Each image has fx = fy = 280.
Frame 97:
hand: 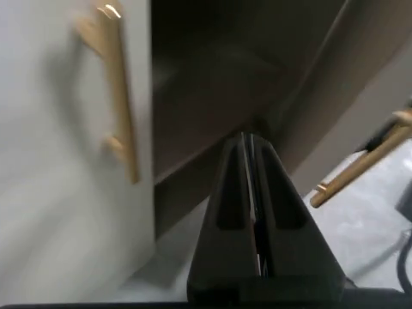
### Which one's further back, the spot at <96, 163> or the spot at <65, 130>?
The spot at <96, 163>

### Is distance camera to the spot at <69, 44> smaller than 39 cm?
Yes

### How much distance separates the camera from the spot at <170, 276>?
Approximately 71.2 cm

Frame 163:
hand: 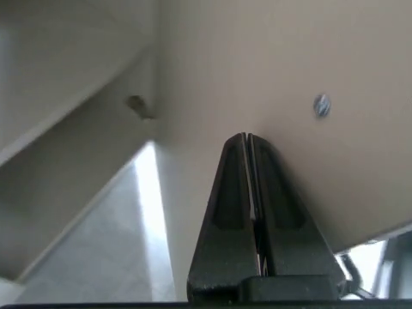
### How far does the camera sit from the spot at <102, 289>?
Approximately 63.8 cm

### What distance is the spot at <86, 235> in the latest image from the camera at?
Approximately 67.5 cm

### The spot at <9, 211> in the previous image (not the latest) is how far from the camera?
Approximately 25.4 cm

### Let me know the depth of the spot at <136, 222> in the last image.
Approximately 72.3 cm

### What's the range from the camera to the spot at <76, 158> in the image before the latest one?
Approximately 27.0 cm

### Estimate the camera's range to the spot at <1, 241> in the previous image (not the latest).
Approximately 27.3 cm

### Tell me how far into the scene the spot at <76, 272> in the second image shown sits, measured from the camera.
Approximately 63.8 cm

